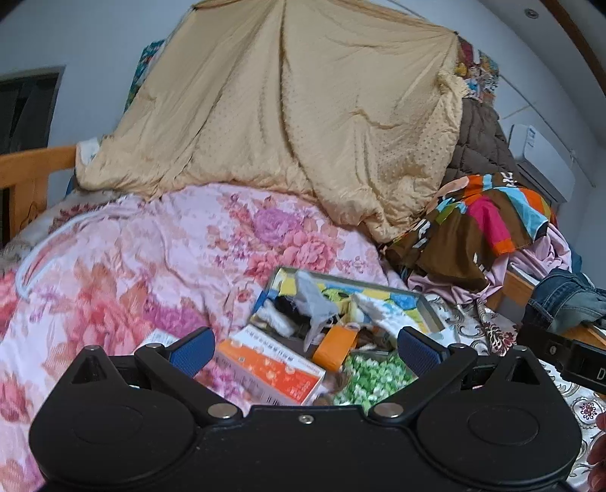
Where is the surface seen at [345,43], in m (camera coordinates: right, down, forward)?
(0.170, -0.950, 0.959)

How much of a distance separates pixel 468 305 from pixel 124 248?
2.410 feet

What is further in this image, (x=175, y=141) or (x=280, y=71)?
(x=280, y=71)

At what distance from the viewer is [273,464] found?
0.143ft

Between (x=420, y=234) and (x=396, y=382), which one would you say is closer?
(x=396, y=382)

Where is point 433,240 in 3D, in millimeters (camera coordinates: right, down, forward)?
(337, -54, 693)

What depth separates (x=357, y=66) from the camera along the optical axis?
0.981m

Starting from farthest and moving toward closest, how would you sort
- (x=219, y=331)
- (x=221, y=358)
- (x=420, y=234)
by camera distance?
(x=420, y=234), (x=219, y=331), (x=221, y=358)

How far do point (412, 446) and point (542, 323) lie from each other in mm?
593

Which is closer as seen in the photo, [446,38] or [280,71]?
[280,71]

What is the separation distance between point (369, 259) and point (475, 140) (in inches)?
22.45

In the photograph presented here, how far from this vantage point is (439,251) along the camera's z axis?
0.664 m

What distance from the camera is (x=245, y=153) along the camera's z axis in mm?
793

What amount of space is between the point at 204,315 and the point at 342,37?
123.8 cm

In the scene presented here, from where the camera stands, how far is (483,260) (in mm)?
621

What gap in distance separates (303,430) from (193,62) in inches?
48.80

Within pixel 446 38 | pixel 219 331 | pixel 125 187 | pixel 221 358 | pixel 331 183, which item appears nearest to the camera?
pixel 221 358

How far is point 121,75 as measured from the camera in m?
0.878

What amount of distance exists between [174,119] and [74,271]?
2.578 ft

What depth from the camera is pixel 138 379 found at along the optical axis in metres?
0.082

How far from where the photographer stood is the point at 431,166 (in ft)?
2.619

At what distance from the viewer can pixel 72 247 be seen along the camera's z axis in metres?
0.289

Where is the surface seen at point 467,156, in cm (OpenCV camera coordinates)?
(53.6, -34.7, 78.1)
